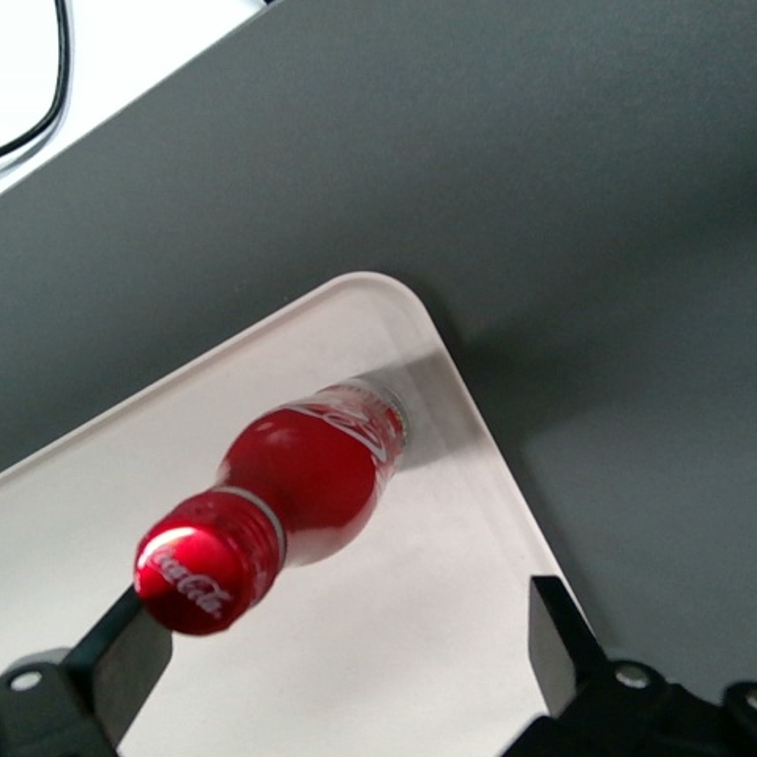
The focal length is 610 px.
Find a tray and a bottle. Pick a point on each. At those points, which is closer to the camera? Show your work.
Tray: pixel (29, 552), depth: about 34.5 cm
Bottle: pixel (303, 481), depth: about 15.6 cm
Comparison: 15.6 < 34.5
Answer: bottle
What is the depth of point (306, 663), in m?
0.323
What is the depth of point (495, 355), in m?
0.285
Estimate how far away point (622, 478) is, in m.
0.282
